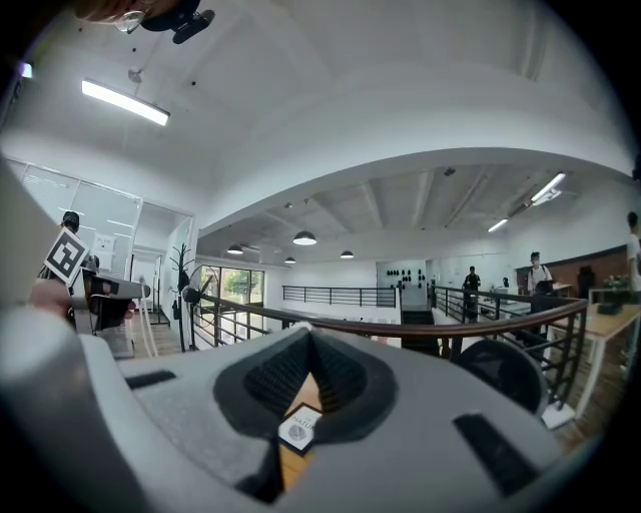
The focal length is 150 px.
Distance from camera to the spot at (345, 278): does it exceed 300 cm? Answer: Yes.
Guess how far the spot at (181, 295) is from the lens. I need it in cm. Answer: About 171.9 cm.
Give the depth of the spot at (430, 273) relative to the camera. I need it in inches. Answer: About 207.1 in.
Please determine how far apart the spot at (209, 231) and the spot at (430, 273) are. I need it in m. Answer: About 7.372 m.
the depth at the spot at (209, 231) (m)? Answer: About 2.451 m.
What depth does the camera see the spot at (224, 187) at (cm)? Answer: About 209.6 cm.
